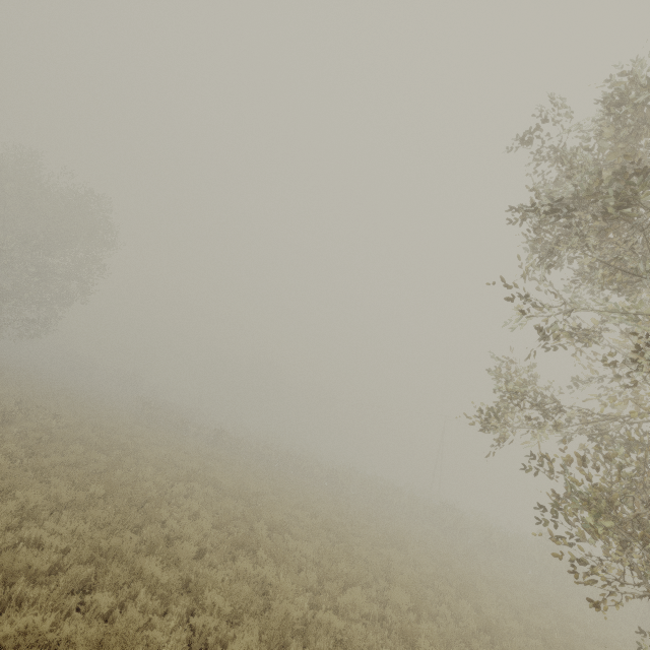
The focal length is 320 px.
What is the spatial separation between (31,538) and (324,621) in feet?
20.0

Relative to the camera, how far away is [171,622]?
17.8ft

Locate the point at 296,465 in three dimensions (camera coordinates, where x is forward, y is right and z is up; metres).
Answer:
(27.86, -2.48, -12.06)

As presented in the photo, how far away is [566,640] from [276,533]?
9.64 metres

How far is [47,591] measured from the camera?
4.75 metres

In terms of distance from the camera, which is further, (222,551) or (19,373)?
(19,373)

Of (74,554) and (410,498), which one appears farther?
(410,498)

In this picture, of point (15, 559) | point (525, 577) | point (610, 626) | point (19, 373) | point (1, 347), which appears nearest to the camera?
point (15, 559)

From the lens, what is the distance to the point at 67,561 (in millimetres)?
6207

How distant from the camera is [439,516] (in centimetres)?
2458

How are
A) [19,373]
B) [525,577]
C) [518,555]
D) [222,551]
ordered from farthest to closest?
1. [19,373]
2. [518,555]
3. [525,577]
4. [222,551]

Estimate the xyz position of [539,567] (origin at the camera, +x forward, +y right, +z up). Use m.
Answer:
(20.22, 13.36, -15.07)

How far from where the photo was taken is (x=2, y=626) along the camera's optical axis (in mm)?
3943

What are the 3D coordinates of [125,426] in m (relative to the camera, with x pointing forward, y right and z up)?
(21.03, -12.91, -6.54)

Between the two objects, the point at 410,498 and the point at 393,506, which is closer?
the point at 393,506

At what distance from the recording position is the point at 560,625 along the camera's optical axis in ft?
37.5

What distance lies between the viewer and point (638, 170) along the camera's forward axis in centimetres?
372

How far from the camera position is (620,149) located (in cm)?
458

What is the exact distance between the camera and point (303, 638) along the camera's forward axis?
21.5 ft

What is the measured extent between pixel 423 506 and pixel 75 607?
2563 centimetres

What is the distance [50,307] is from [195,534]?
32.2 m

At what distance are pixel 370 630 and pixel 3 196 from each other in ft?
113
